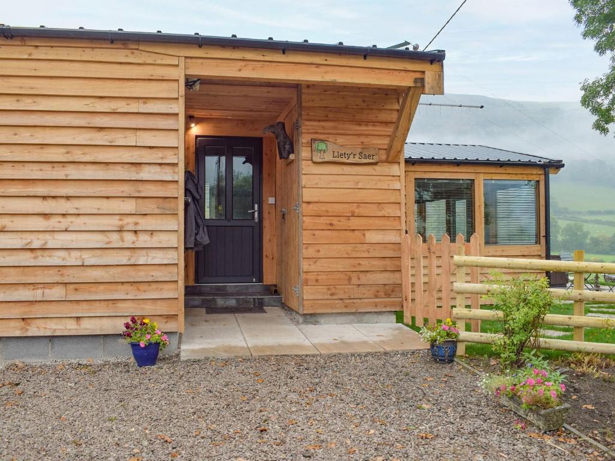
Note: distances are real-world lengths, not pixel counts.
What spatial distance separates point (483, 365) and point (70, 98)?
16.0 ft

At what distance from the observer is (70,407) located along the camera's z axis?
3.89m

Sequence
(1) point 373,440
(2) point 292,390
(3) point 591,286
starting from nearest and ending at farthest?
(1) point 373,440 → (2) point 292,390 → (3) point 591,286

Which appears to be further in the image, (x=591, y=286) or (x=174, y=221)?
(x=591, y=286)

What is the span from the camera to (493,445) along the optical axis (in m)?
3.27

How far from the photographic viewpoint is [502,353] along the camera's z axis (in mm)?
4480

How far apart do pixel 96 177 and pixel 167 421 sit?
9.23 ft

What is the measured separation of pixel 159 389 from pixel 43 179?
253 cm

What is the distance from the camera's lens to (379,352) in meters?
5.30

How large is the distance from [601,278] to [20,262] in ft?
74.7

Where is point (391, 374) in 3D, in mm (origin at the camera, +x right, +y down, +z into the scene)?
(751, 1295, 4641)

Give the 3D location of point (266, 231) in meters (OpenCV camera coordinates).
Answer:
(-0.65, 0.01, 8.34)

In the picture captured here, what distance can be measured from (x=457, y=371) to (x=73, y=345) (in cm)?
381

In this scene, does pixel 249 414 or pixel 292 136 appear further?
pixel 292 136

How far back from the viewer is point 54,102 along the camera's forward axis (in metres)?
5.27

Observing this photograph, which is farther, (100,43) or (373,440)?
(100,43)

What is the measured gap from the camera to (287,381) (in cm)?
441

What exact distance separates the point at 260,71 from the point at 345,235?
2.31 meters

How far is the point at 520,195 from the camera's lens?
379 inches

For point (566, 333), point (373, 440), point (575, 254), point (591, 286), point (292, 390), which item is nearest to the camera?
point (373, 440)

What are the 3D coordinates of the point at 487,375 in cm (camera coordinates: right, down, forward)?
(154, 124, 443)

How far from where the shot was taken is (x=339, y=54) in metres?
5.77

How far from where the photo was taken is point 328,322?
664 cm
